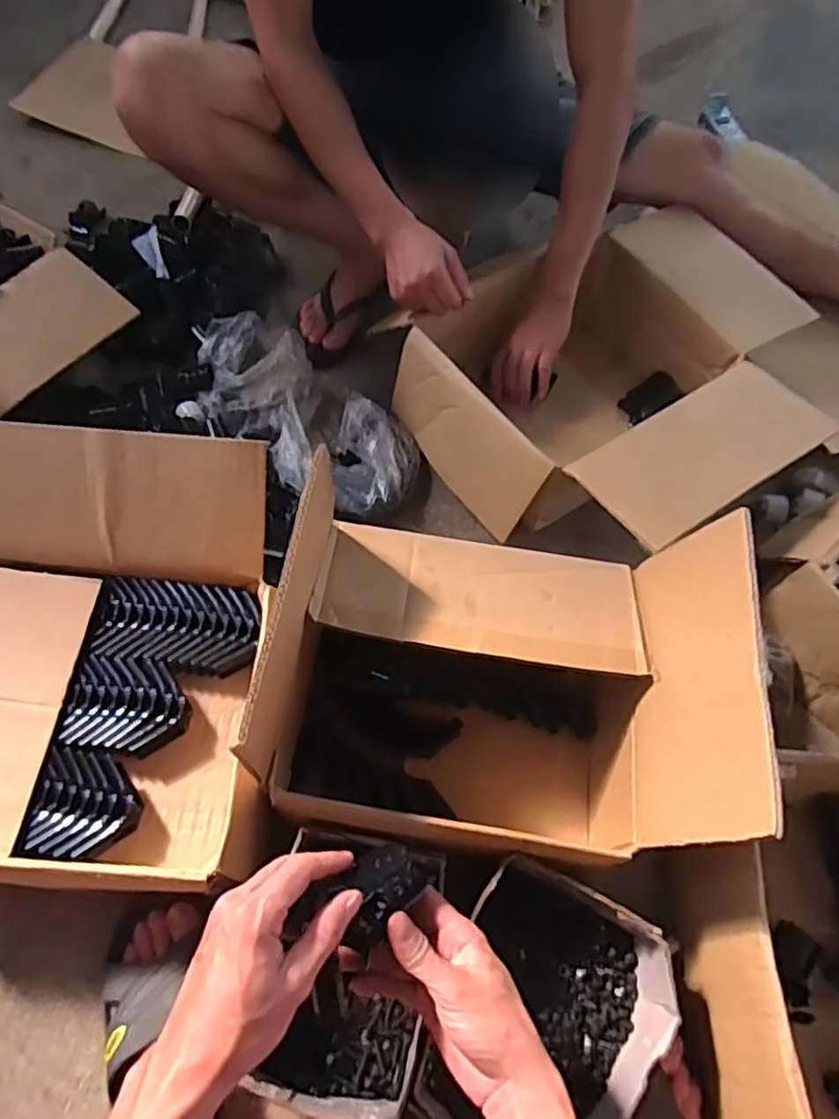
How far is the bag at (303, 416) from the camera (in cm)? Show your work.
Endpoints: (200, 340), (410, 495)
Physical span ≈ 34.6 cm
Span in the image = sqrt((410 - 200)^2 + (495 - 340)^2) = 261 px
Focal length ≈ 680 px
Distance = focal length * physical span / span in the image = 680 * 34.6 / 261 = 90.1 cm
